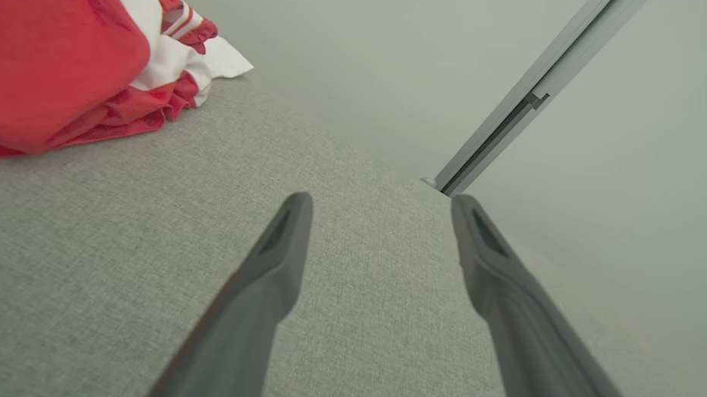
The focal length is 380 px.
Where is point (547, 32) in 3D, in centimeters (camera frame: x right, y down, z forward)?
(32.7, -28.2, 58.2)

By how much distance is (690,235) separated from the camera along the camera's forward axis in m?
0.74

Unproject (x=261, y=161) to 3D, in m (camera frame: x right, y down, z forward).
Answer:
(-0.073, -0.030, 0.309)

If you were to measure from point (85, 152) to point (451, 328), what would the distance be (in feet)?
0.88

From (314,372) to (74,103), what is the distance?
19.5cm

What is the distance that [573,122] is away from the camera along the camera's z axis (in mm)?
660

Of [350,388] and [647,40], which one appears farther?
[647,40]

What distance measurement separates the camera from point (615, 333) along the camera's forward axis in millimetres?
409

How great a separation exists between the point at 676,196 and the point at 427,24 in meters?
0.63

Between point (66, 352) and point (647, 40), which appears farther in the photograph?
point (647, 40)

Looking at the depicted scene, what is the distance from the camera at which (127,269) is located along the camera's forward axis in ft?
0.65

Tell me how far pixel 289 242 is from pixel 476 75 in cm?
64.5

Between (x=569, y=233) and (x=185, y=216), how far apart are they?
0.81m

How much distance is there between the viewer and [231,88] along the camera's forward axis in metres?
0.38

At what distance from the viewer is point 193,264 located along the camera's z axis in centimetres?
21.7

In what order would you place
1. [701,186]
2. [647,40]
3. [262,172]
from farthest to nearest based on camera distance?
[701,186]
[647,40]
[262,172]

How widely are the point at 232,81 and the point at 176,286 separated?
0.840 ft

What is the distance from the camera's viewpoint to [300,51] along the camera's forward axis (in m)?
0.67

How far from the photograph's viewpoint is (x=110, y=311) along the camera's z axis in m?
0.18

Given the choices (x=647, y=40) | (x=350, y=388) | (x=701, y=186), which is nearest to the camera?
(x=350, y=388)

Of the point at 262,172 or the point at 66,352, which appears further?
the point at 262,172

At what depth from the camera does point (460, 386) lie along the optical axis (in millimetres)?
243

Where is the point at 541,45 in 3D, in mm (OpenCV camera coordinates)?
(324, -265, 595)
